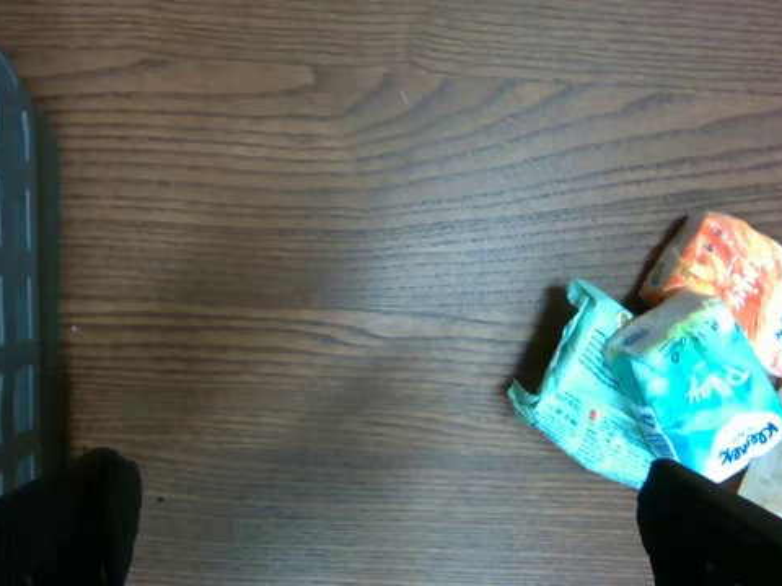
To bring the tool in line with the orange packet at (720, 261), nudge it right.
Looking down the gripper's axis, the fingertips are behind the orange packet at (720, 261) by 6 inches.
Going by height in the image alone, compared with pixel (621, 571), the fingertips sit higher.
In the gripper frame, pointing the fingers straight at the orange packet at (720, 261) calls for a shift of 6 inches to the right and 1 inch down.
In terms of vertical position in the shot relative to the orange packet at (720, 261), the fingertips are further down.
